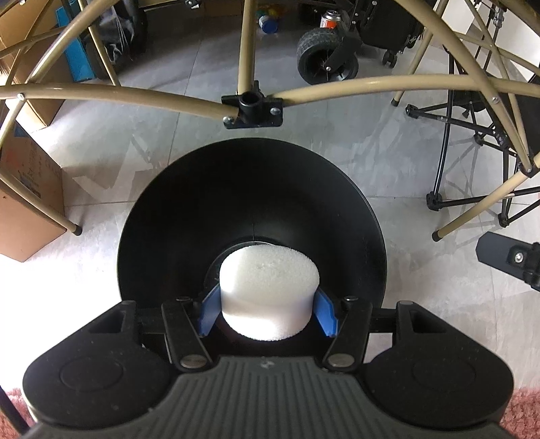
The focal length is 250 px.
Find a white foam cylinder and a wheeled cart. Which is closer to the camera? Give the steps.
White foam cylinder: at (269, 287), depth ≈ 12.0 cm
Wheeled cart: at (325, 55), depth ≈ 54.7 cm
Comparison: 12.0 < 54.7
Closer: white foam cylinder
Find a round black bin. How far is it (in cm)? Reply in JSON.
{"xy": [189, 216], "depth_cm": 26.0}
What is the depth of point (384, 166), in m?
0.554
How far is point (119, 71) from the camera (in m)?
0.675
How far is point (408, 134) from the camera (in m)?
0.600
